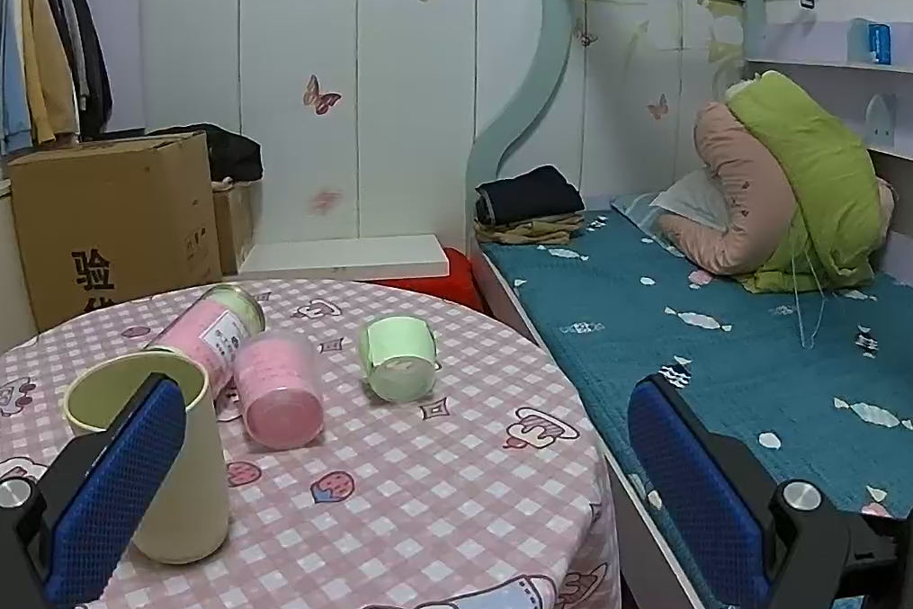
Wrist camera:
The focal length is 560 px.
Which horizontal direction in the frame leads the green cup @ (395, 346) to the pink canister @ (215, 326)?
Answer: left
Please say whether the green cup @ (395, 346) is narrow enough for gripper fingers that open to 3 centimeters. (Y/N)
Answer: N
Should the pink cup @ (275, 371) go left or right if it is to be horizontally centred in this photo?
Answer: right
